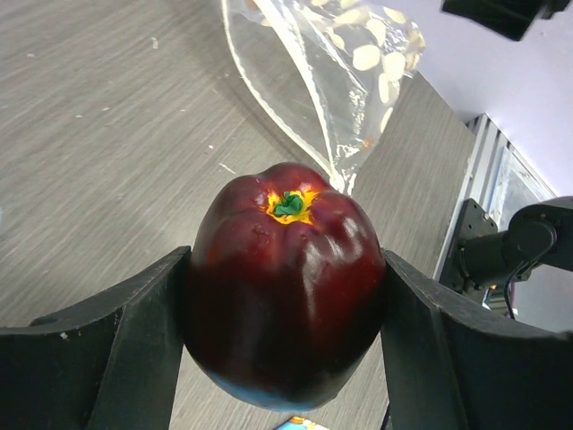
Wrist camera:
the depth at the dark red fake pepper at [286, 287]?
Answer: 9.5 centimetres
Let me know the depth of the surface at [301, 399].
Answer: 10.4 centimetres
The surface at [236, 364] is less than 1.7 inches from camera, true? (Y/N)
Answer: N
